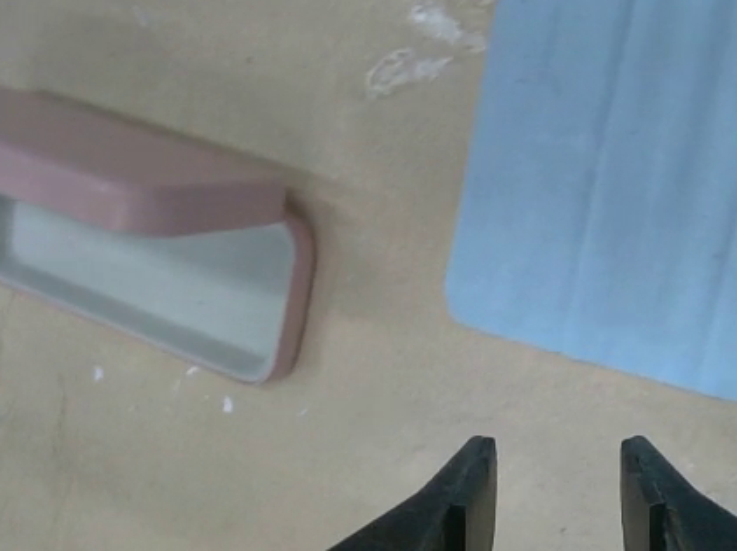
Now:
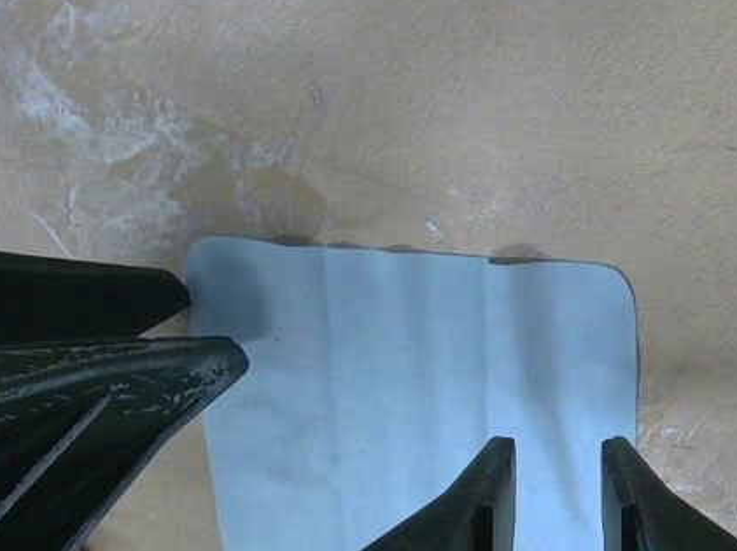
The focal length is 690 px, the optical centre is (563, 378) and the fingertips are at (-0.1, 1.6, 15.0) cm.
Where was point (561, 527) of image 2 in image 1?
out of view
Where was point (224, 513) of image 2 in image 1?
[469, 193]
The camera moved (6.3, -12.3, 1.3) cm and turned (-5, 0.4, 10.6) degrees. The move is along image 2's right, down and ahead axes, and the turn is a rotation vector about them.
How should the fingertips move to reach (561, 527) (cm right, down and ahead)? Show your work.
Match in image 1: out of view, so can't triangulate
Depth ≈ 19.3 cm
Right of the camera = (x - centre x) * depth / focal length = (561 - 563) * 19.3 / 690 = -0.1 cm
Down from the camera = (y - centre y) * depth / focal length = (527 - 378) * 19.3 / 690 = 4.2 cm
From the fingertips = (right, down, depth) - fingertips = (-0.1, 4.2, 19.3) - (-0.1, 1.6, 15.0) = (0.0, 2.6, 4.3) cm
Between the fingers? no
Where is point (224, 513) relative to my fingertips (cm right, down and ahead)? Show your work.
Match in image 1: (469, 193)
Lens distortion: small
Corrected for the turn = (469, 193) rotated by (5, -0.4, -10.6) degrees = (423, 149)
Parallax in y = 149 - 513 = -364 px
Pixels from centre = 149 - 378 = -229 px
Depth = (focal length * move down - pixels from centre * move ahead) / parallax = (690 * (-12.3) - (-229) * 1.3) / (-364) = (-8487 - (-297.7)) / (-364) = -8189.3 / (-364) = 22.5 cm
Right of the camera = (x - centre x) * depth / focal length = (224 - 563) * 22.5 / 690 = -11.1 cm
Down from the camera = (y - centre y) * depth / focal length = (513 - 378) * 22.5 / 690 = 4.4 cm
From the fingertips = (right, down, depth) - fingertips = (-11.1, 4.4, 22.5) - (-0.1, 1.6, 15.0) = (-11.0, 2.8, 7.5) cm
Between the fingers? no
